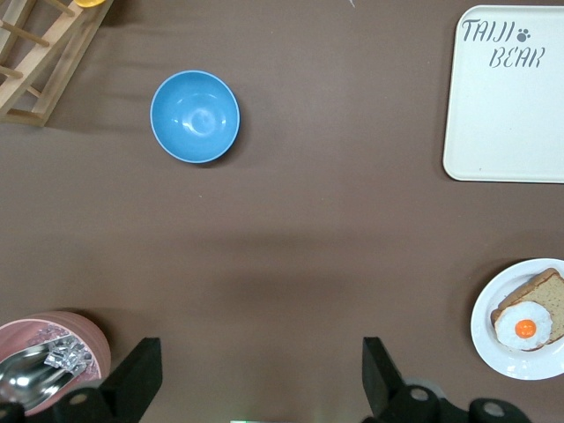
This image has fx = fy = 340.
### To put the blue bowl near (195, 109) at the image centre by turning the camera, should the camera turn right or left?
left

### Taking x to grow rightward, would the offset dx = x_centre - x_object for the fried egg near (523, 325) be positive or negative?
negative

